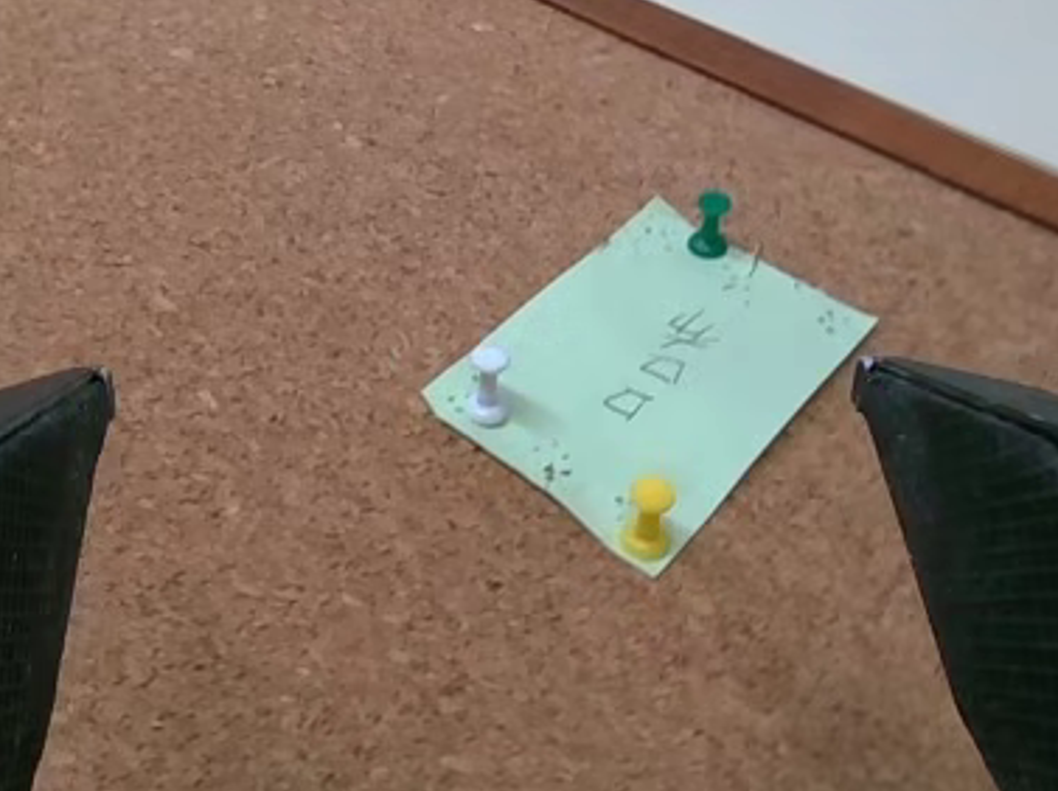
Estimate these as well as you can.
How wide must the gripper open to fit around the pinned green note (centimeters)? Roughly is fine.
Roughly 5 centimeters.
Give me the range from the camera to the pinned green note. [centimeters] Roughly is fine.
Roughly 19 centimeters.
